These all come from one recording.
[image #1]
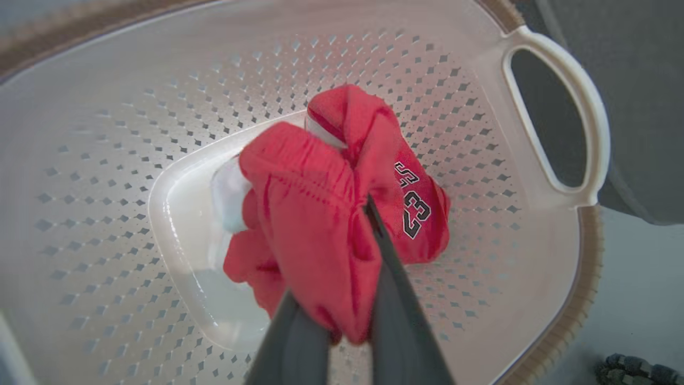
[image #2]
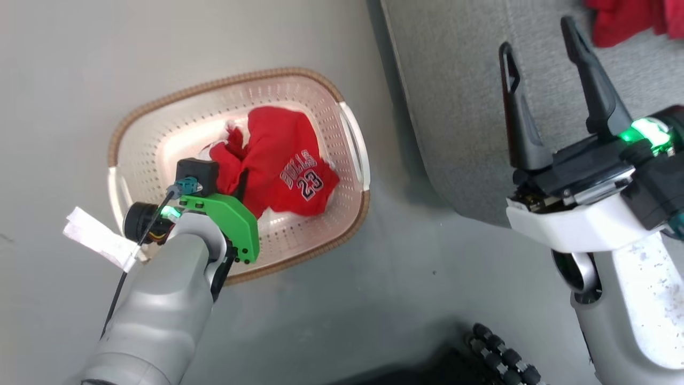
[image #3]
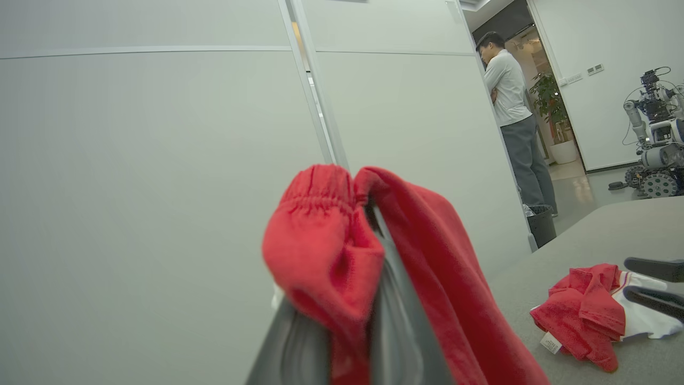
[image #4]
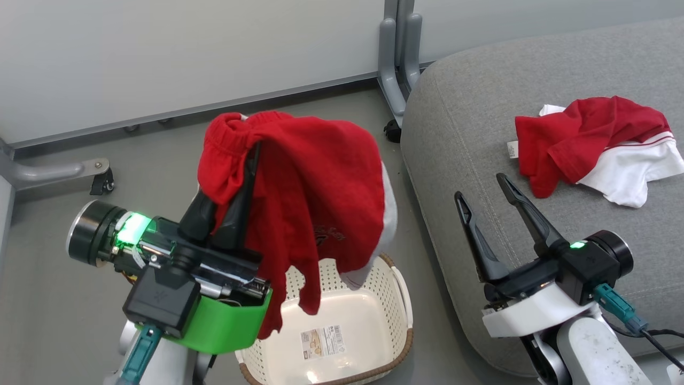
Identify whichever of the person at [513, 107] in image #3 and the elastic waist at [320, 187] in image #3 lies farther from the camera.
The person.
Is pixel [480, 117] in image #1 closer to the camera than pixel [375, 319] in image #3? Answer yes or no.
No.
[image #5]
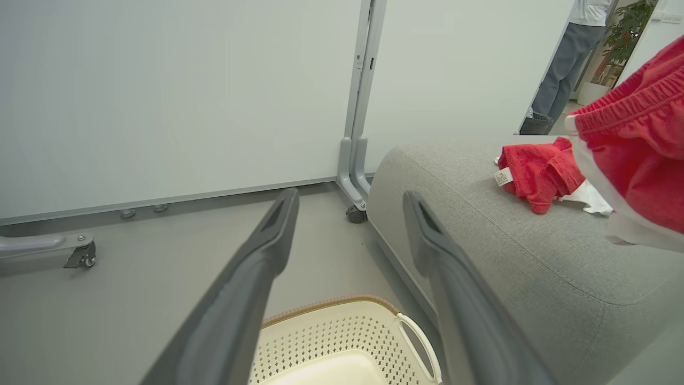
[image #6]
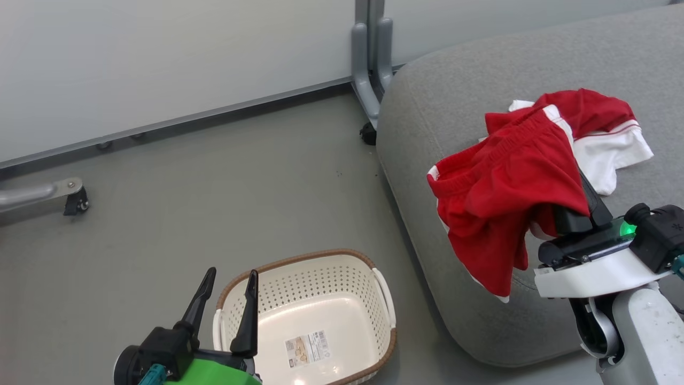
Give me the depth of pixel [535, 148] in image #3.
210.8 cm.
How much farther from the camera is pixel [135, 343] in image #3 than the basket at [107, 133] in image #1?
44.1 cm.
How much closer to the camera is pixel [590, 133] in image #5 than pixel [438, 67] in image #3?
99.5 cm.
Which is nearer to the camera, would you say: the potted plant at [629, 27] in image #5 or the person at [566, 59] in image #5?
The person.
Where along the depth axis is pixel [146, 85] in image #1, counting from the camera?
12.3 cm.
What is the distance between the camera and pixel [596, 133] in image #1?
13.8 cm.
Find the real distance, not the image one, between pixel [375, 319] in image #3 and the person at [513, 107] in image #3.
249.6 cm.
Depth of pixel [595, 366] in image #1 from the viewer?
34.8 cm.
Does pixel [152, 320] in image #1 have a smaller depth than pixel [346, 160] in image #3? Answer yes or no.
Yes.
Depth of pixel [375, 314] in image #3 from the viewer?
6.3 cm.
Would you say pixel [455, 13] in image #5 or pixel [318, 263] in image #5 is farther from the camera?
Pixel [455, 13] in image #5.
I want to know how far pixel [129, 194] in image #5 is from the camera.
69.9 cm.
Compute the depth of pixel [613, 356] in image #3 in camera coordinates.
34.1 cm.
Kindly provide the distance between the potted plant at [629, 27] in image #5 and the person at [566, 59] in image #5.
237.7 cm.
